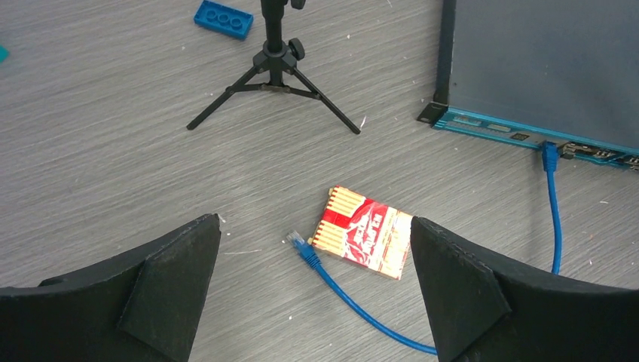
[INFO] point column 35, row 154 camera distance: 0.331 m.
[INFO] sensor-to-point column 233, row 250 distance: 0.323 m.
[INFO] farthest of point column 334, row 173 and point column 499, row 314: Point column 334, row 173.
